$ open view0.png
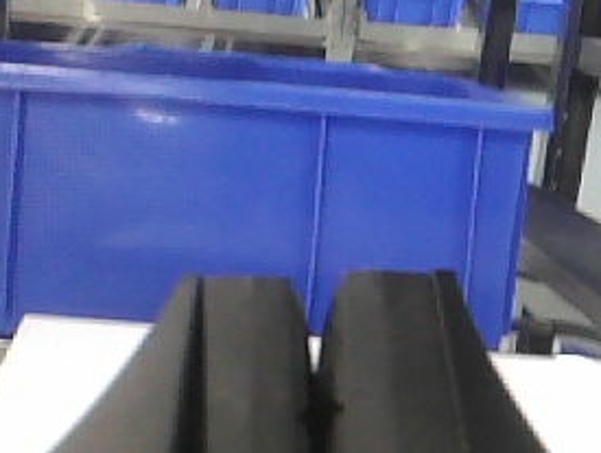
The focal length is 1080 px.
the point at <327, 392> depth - 3.8 in.
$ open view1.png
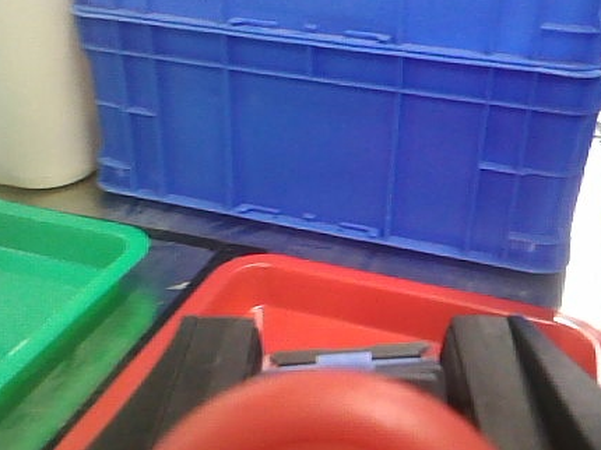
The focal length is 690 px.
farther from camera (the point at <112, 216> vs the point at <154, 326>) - The point at <112, 216>.
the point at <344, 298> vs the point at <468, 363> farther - The point at <344, 298>.
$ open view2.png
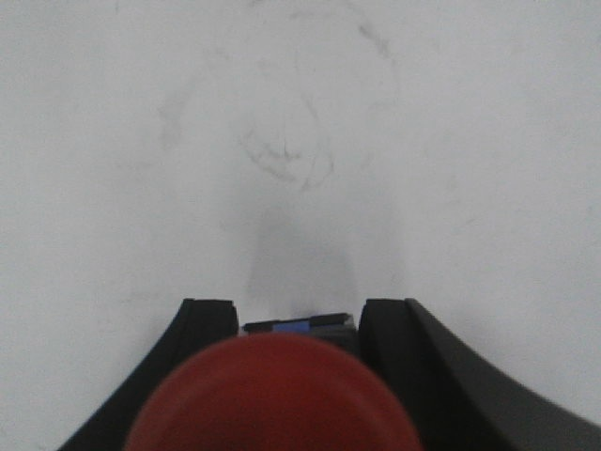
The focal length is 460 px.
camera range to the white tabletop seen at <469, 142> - 6.1 in.
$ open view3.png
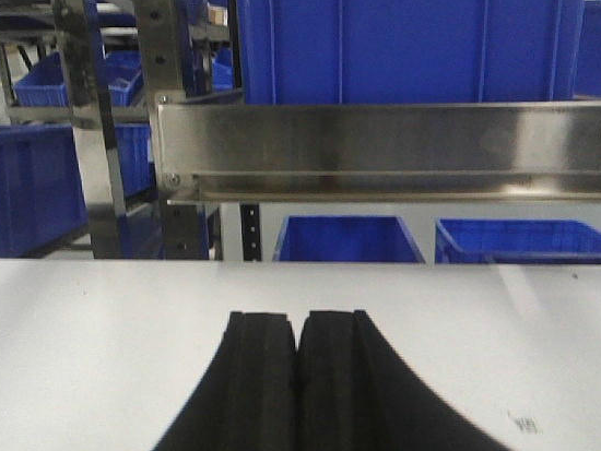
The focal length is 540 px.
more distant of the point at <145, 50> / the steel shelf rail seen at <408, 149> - The point at <145, 50>.
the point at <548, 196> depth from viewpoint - 22.8 in.
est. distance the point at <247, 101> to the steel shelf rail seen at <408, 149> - 6.7 in.
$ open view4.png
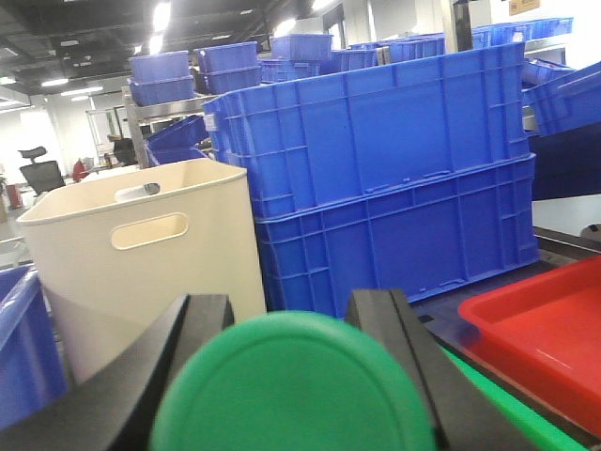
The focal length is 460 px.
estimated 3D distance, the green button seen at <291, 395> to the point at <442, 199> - 23.3 in.
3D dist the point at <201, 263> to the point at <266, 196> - 4.4 in.
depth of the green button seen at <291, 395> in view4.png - 2.9 in.
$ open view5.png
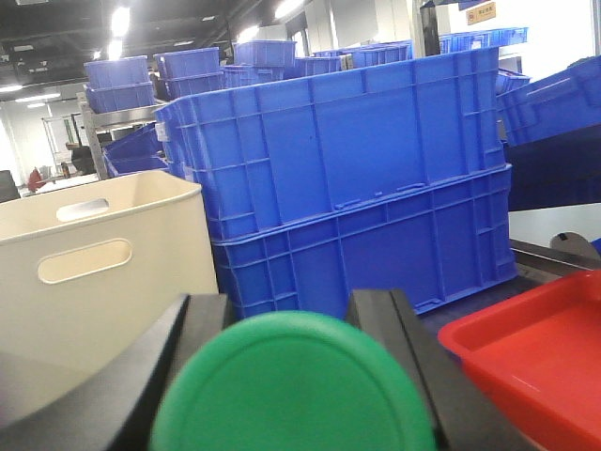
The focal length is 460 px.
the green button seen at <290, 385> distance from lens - 2.9 in.
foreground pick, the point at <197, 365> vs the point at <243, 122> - The point at <197, 365>.
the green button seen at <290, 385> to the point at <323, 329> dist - 0.4 in.
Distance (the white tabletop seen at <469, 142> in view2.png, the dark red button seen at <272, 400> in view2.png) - 4.6 in.
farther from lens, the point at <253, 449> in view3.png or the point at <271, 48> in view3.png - The point at <271, 48> in view3.png.
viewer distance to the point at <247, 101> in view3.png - 21.8 in.
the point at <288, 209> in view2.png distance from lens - 6.1 in.
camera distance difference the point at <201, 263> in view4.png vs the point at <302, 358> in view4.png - 16.8 in.
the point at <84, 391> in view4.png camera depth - 3.1 in.
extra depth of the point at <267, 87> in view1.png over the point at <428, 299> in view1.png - 3.2 in.
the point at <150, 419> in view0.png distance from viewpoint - 3.5 in.
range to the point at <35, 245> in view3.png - 31.2 in.
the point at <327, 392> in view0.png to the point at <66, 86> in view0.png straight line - 22.8 in.
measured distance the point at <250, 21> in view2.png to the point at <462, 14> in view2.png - 2.8 in.
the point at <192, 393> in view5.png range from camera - 2.8 in.
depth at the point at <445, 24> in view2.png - 6.2 in.
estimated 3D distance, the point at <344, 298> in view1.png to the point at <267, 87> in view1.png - 6.9 in.
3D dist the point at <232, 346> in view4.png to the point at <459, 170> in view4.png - 23.9 in.
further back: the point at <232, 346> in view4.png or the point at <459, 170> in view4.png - The point at <459, 170> in view4.png.
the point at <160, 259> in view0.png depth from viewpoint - 26.8 in.
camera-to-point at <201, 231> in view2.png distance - 5.9 in.
